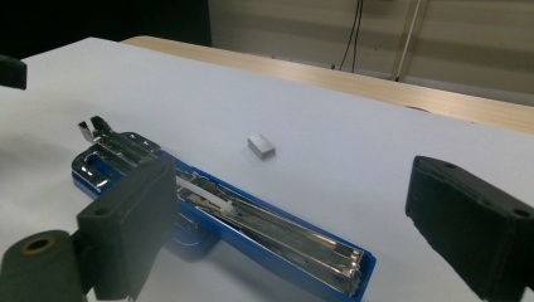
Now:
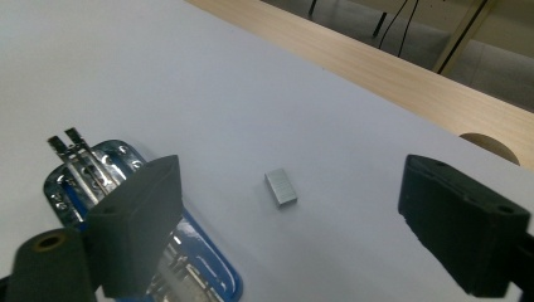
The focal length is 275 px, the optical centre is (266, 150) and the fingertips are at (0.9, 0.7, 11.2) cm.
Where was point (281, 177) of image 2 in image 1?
[261, 139]
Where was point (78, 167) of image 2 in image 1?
[104, 144]
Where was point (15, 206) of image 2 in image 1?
[45, 190]
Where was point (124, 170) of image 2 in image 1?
[138, 146]
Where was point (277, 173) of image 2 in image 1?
[257, 137]
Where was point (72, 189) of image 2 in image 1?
[99, 160]
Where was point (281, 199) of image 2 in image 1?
[262, 149]
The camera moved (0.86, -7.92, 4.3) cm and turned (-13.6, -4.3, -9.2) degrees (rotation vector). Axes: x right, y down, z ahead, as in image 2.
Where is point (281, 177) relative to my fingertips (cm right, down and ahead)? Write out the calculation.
Same point in image 1: (261, 139)
Lens distortion: small
Corrected for the turn = (261, 139) rotated by (13.6, 4.3, 9.2) degrees = (289, 73)
Disparity in y = 73 - 177 = -104 px
Pixels from centre = 73 - 150 = -77 px
Depth = (focal length * move down - pixels from centre * move ahead) / disparity = (275 * (-7.92) - (-77) * 4.3) / (-104) = (-2178 - (-331.1)) / (-104) = -1846.9 / (-104) = 17.8 cm
Right of the camera = (x - centre x) * depth / focal length = (281 - 266) * 17.8 / 275 = 1.0 cm
Down from the camera = (y - centre y) * depth / focal length = (177 - 150) * 17.8 / 275 = 1.7 cm
Offset = (right, down, depth) - fingertips = (1.0, 1.7, 17.8) - (0.9, 0.7, 11.2) = (0.1, 1.0, 6.6) cm
Between the fingers? no
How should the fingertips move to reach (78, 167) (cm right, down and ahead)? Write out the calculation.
Same point in image 1: (104, 144)
Lens distortion: small
Corrected for the turn = (104, 144) rotated by (13.6, 4.3, 9.2) degrees = (132, 54)
Disparity in y = 54 - 167 = -113 px
Pixels from centre = 54 - 150 = -96 px
Depth = (focal length * move down - pixels from centre * move ahead) / disparity = (275 * (-7.92) - (-96) * 4.3) / (-113) = (-2178 - (-412.8)) / (-113) = -1765.2 / (-113) = 15.6 cm
Right of the camera: about -10.8 cm
Down from the camera: about 1.0 cm
Offset = (right, down, depth) - fingertips = (-10.8, 1.0, 15.6) - (0.9, 0.7, 11.2) = (-11.7, 0.3, 4.4) cm
Between the fingers? no
